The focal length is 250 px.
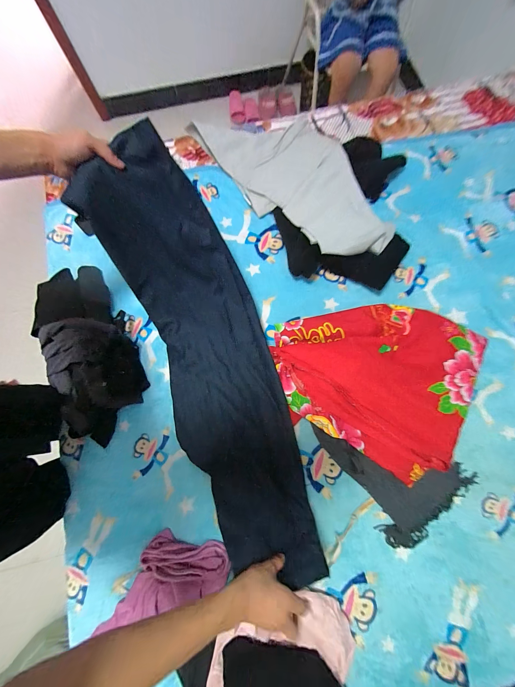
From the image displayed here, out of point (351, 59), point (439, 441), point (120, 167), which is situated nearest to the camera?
point (120, 167)

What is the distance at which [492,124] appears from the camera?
86.3 centimetres

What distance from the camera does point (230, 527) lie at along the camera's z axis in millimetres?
496

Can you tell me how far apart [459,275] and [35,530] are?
124.6cm

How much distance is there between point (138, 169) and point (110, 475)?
0.674 meters

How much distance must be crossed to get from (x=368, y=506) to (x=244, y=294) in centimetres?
57.1

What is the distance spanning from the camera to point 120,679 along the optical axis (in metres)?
0.267

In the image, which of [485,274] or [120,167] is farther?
[485,274]

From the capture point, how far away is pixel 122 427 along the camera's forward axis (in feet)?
2.073

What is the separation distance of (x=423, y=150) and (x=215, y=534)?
1282mm

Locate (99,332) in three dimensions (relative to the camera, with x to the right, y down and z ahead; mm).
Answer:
(-403, -27, 639)

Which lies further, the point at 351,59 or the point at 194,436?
the point at 351,59

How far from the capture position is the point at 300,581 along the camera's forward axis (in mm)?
437

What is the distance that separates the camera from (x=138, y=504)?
601mm

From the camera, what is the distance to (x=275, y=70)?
5.810 ft

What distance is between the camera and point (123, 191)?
1.458 feet

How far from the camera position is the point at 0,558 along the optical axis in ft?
1.595

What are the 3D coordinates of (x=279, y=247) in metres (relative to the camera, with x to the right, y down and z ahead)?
(0.064, -0.285, 0.743)

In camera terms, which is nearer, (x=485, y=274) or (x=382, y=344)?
(x=382, y=344)

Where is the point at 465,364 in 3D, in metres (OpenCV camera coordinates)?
(0.504, 0.052, 0.607)

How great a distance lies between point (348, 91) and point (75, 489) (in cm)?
225.3

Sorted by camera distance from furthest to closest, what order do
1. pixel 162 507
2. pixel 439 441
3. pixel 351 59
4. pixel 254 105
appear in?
pixel 254 105 → pixel 351 59 → pixel 162 507 → pixel 439 441

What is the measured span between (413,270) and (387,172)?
35.6 centimetres
